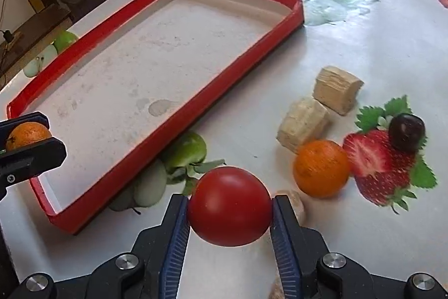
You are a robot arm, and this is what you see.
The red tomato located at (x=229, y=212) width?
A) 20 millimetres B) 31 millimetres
B
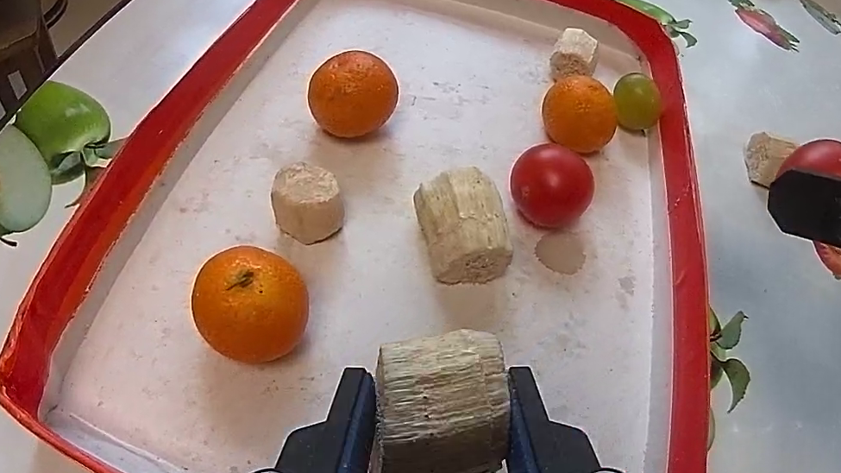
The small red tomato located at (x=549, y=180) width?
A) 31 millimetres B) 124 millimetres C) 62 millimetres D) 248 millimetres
A
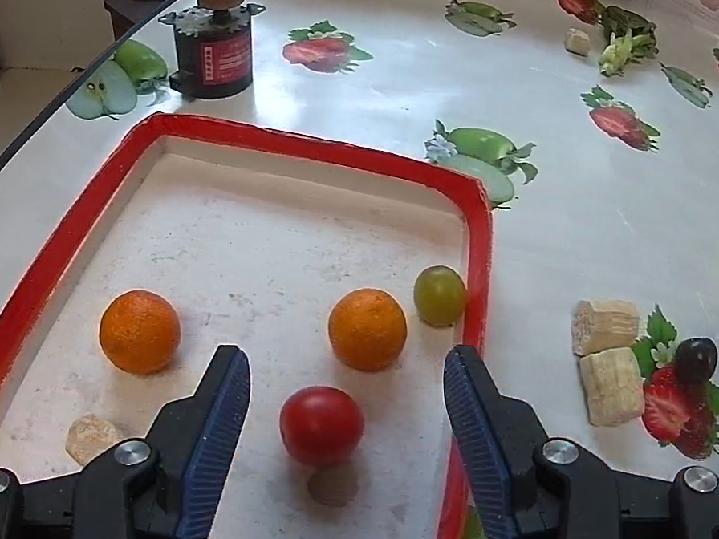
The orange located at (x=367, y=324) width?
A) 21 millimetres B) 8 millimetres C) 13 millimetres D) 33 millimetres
D
